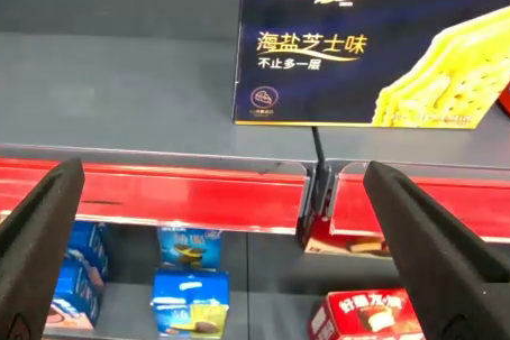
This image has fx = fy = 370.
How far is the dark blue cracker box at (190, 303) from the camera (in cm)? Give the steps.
Actual size ≈ 9.8 cm
Edge pixels: (151, 301), (228, 305)
Apparent size = sqrt((228 - 151)^2 + (305 - 301)^2) = 77 px
Depth = focal length * actual size / apparent size = 370 * 9.8 / 77 = 47.1 cm
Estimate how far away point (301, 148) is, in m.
0.243
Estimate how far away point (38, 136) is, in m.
0.246
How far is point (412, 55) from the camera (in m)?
0.214
